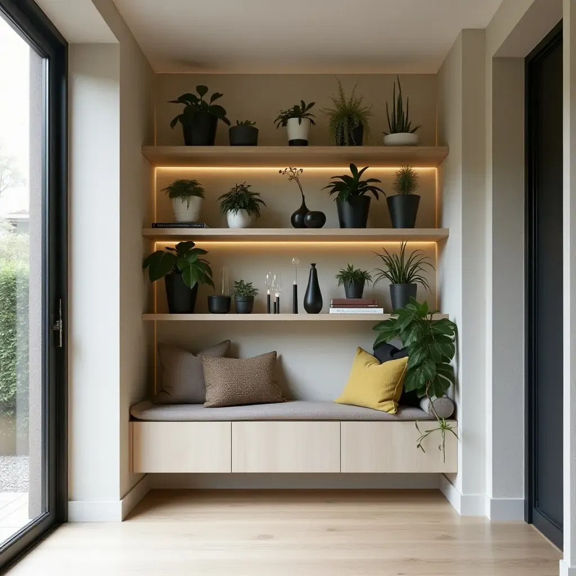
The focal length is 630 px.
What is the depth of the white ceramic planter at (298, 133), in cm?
396.7
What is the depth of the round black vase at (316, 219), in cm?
393.2
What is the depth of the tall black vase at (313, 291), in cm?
395.9
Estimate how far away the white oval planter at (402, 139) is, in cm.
390.4
